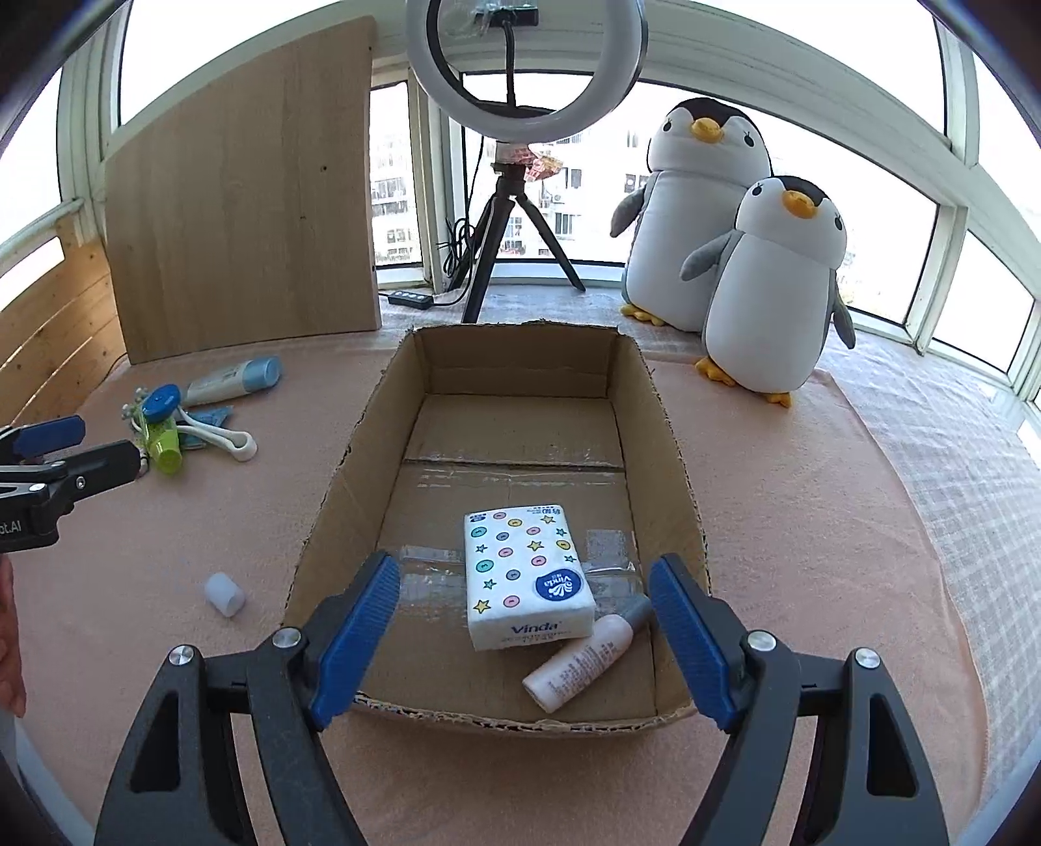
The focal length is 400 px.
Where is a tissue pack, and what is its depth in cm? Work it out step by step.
Location: (527, 580)
Edges: (466, 583), (581, 568)
Size in the image = √((581 − 466)² + (583 − 568)²) = 116 px
Actual size ≈ 5.3 cm
Distance = focal length × actual size ÷ size in the image = 400 × 5.3 ÷ 116 = 18.3 cm
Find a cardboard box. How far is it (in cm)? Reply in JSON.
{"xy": [672, 457], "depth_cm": 19.9}
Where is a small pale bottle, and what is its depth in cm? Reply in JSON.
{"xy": [580, 664], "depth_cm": 15.6}
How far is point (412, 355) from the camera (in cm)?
29.0
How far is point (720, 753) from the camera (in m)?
0.137
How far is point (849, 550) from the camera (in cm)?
21.3
